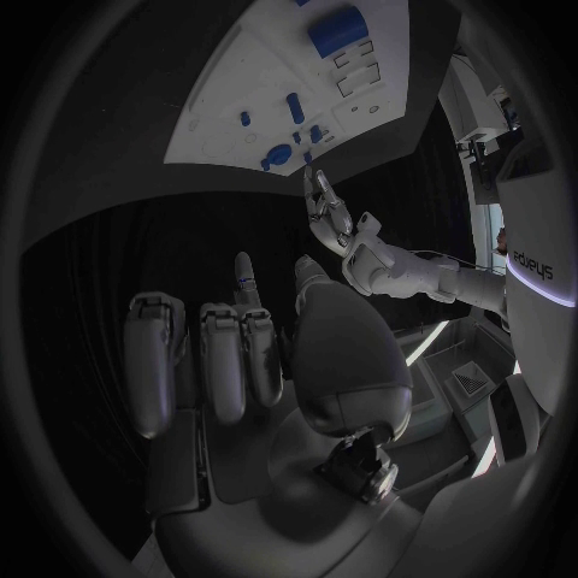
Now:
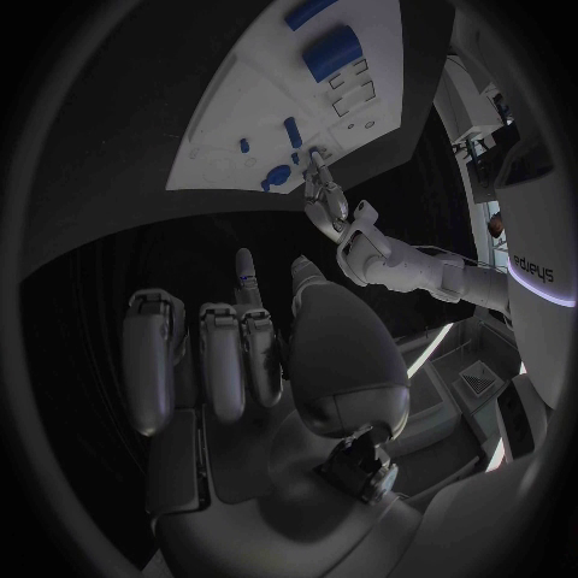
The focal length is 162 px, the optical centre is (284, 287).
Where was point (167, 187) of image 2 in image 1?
[166, 159]
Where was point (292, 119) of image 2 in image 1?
[294, 95]
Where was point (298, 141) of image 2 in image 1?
[300, 117]
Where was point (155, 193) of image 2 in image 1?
[153, 165]
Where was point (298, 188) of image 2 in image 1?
[298, 171]
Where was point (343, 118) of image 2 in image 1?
[347, 99]
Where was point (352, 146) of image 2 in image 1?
[355, 130]
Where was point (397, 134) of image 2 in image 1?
[402, 123]
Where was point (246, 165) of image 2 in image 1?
[246, 141]
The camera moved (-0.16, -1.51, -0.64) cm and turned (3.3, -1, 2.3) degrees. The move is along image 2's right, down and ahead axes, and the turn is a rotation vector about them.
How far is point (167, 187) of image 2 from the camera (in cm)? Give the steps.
Match in image 1: (166, 159)
Lens distortion: too large to triangulate
Estimated depth ≈ 22.3 cm
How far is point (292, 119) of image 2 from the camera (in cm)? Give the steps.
Match in image 1: (294, 95)
Lens distortion: too large to triangulate
Estimated depth ≈ 18.9 cm
